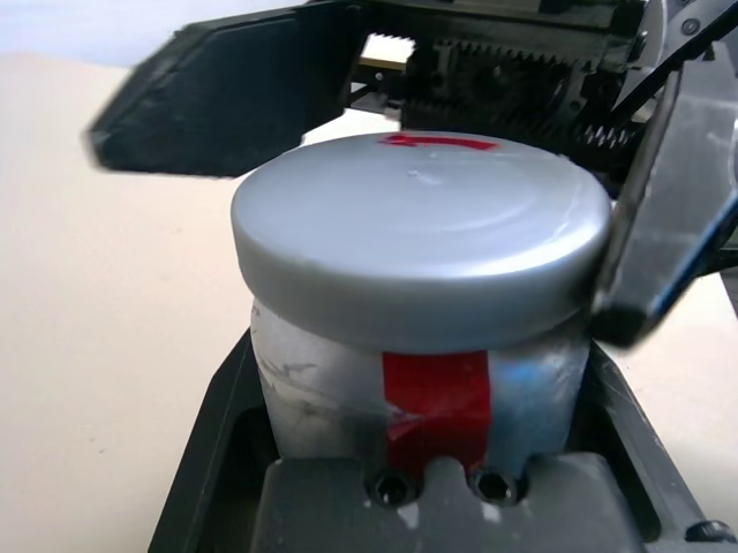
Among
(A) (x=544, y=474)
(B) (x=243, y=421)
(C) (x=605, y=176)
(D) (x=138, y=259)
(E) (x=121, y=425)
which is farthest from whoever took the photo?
(D) (x=138, y=259)

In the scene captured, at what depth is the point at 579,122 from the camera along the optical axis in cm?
11.7

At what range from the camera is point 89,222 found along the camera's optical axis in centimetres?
36.0

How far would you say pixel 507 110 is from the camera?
0.403 ft

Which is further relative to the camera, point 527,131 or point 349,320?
point 527,131

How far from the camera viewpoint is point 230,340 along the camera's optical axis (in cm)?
27.5

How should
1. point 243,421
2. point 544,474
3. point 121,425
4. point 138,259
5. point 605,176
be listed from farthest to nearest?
point 138,259 → point 121,425 → point 605,176 → point 243,421 → point 544,474

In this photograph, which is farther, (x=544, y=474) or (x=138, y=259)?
(x=138, y=259)

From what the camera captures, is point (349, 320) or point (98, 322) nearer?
point (349, 320)

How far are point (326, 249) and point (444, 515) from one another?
0.04m

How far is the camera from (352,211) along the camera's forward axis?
71mm

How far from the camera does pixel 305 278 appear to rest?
0.204 feet

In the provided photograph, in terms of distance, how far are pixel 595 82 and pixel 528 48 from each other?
0.02 meters

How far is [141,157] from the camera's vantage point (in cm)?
9.5

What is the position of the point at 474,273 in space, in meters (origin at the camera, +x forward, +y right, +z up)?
(0.058, 0.013, 0.001)

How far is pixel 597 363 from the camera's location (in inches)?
3.41

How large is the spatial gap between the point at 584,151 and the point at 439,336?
0.08 m

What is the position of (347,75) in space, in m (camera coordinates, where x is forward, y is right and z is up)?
(0.133, -0.007, 0.059)

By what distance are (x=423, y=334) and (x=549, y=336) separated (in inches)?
0.84

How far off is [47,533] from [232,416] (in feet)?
0.53

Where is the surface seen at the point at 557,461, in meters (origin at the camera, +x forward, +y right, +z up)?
(0.061, 0.025, -0.025)

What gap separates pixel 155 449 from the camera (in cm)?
21.2

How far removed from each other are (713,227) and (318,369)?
59mm
